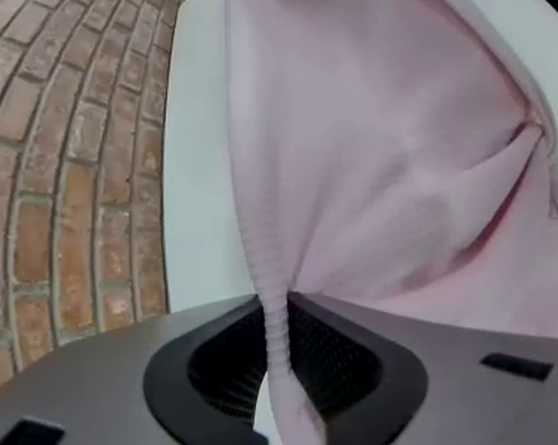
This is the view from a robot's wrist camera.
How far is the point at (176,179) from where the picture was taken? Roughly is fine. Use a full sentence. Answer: Relative to the camera, the point at (176,179) sits at a depth of 13 inches.
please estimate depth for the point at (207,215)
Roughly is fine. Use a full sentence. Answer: Looking through the camera, the point at (207,215) is about 11 inches away.
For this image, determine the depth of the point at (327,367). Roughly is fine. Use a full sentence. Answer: The estimated depth of the point at (327,367) from the camera is 3 inches.
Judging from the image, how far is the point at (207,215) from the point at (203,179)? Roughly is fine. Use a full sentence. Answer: The point at (207,215) and the point at (203,179) sit about 2 inches from each other.
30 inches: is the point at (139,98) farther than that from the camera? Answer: Nope
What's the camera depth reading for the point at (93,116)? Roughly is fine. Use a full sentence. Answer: The estimated depth of the point at (93,116) from the camera is 11 inches.
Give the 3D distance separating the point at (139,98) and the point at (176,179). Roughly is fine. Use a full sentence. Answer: The estimated distance from the point at (176,179) to the point at (139,98) is 8 inches.
